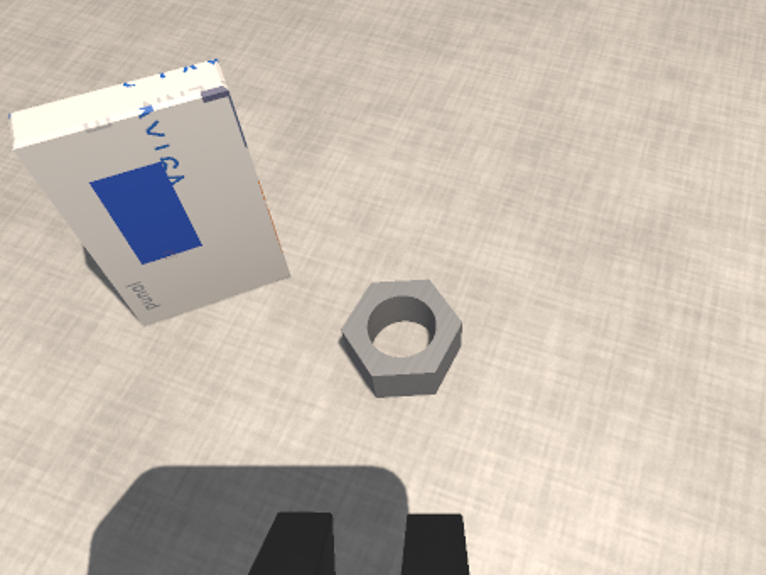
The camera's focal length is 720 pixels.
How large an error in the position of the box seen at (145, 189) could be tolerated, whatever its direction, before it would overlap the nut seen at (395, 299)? 26 millimeters
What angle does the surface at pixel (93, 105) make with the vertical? 90°
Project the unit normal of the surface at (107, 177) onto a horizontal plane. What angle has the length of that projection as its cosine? 0°
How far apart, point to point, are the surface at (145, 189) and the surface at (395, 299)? 63 millimeters
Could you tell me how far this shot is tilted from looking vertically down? 31°
